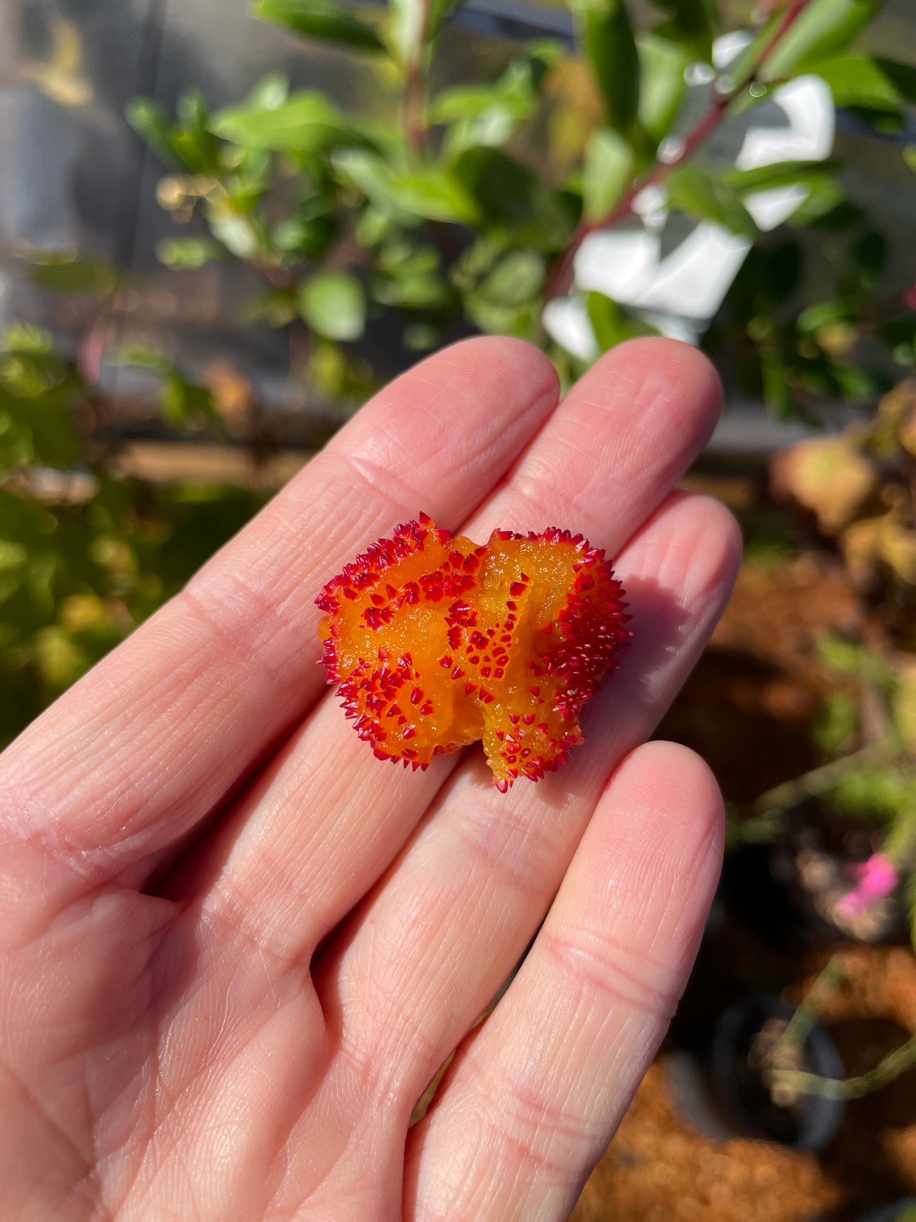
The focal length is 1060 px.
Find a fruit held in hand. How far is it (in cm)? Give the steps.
Pixel: (471, 643)
Endpoints: (322, 652), (628, 636)
Span in the image = sqrt((628 - 322)**2 + (652 - 636)**2) = 306 px
Physical span ~ 3.3 cm
Depth = focal length * physical span / span in the image = 1060 * 3.3 / 306 = 11.4 cm
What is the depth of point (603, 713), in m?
0.123
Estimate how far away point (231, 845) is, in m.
0.118
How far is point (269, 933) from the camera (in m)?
0.115
